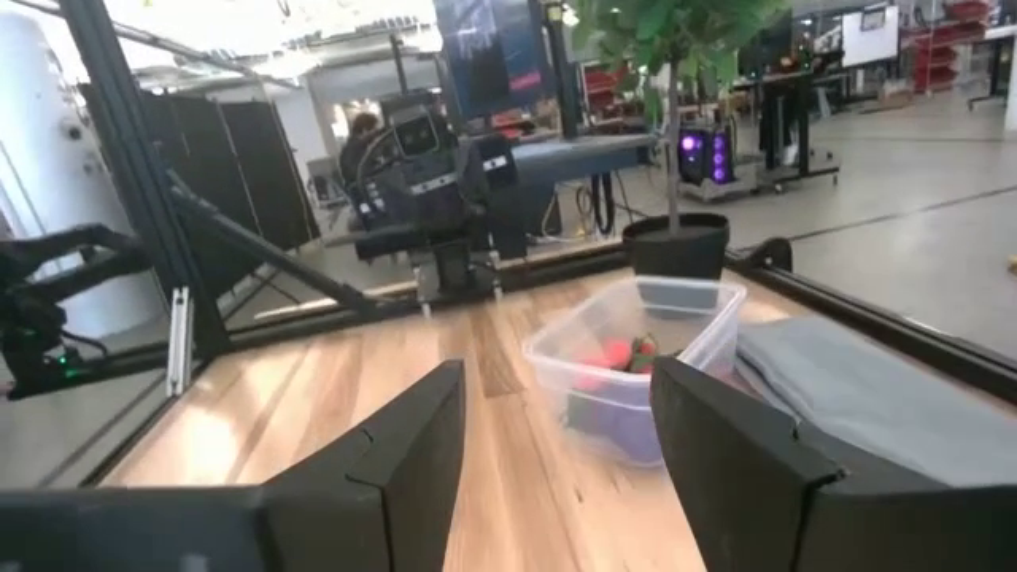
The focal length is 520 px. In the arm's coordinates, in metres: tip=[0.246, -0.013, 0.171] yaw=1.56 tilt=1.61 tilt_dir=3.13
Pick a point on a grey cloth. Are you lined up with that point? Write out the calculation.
Grey cloth: pixel (817, 371)
Where the gripper would land if it went straight down: below the picture
Error right in the picture ≈ 0.213 m
Error up in the picture ≈ 0.274 m
Picture right, in the arm's axes = (cos(yaw), sin(yaw)) = (cos(1.56), sin(1.56)) = (0.011, 1.000)
Picture up, in the arm's axes = (-sin(yaw), cos(yaw)) = (-1.000, 0.011)
Move = error right * picture right + error up * picture up = 0.213 * (0.011, 1.000) + 0.274 * (-1.000, 0.011) = (-0.272, 0.216) m
New position = tip + move = (0.246, -0.013) + (-0.272, 0.216) = (-0.026, 0.203) m
Length of the move = sqrt((-0.272)^2 + 0.216^2) = 0.347 m
Lined up (within 0.02 m)? 0.347 >= 0.02, so no
